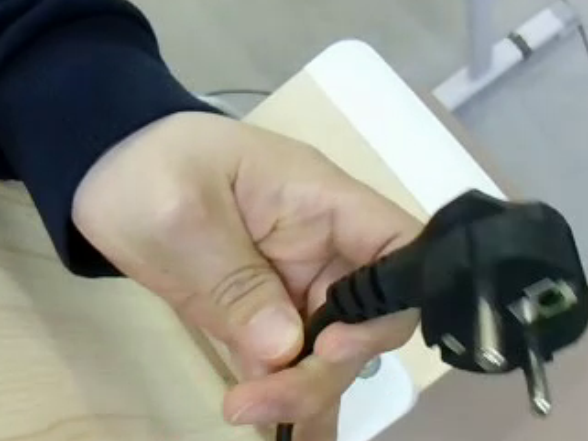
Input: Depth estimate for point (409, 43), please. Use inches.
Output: Approximately 56.0 in.
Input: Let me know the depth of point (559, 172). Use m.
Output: Depth: 1.264 m.
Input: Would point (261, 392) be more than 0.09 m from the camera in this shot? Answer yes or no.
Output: yes
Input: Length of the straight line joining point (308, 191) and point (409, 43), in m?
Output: approx 1.302 m
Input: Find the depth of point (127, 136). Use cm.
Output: The camera is 20.7 cm from point (127, 136).
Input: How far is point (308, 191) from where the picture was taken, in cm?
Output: Roughly 20.5 cm.
